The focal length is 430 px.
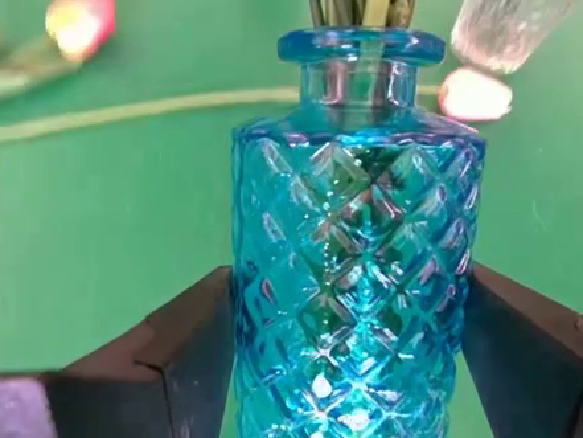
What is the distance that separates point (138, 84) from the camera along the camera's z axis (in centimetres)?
28.3

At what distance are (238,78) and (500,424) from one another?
26.2 centimetres

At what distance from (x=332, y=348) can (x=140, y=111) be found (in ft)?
0.775

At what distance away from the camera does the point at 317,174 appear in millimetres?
77

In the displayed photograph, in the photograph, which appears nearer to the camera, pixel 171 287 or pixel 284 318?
pixel 284 318

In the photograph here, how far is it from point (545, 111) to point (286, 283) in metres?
0.304

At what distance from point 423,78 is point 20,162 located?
27.2 cm

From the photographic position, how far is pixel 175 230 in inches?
9.35

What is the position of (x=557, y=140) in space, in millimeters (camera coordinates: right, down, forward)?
(186, -55, 294)

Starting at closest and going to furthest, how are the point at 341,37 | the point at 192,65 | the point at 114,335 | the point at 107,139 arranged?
the point at 341,37, the point at 114,335, the point at 107,139, the point at 192,65

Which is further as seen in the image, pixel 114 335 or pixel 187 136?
pixel 187 136

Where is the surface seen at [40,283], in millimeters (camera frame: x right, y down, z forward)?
(-128, 33, 217)

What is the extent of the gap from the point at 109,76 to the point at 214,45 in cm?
7.6

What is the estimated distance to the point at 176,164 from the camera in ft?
0.844

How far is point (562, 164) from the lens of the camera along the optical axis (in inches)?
11.20

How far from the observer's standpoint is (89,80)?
281mm

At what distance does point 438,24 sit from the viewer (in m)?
0.339

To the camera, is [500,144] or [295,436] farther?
[500,144]

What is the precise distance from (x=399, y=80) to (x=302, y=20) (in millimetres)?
274

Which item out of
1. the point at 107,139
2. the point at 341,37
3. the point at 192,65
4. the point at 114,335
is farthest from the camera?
the point at 192,65

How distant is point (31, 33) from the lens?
29.6 cm

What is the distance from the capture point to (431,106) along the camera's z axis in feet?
0.974

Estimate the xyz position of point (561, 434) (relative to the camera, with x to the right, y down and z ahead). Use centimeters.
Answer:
(4.3, 3.4, 6.7)
